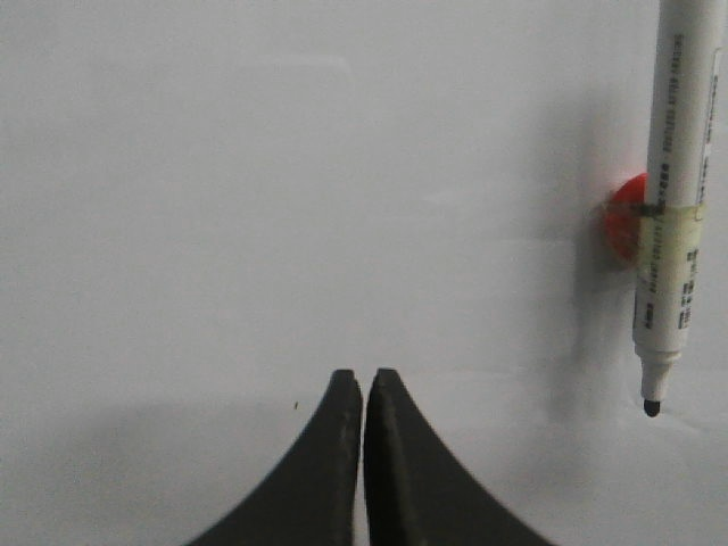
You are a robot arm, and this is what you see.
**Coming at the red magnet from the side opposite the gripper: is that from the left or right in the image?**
right

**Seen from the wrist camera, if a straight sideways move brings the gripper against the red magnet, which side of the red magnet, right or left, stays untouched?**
right

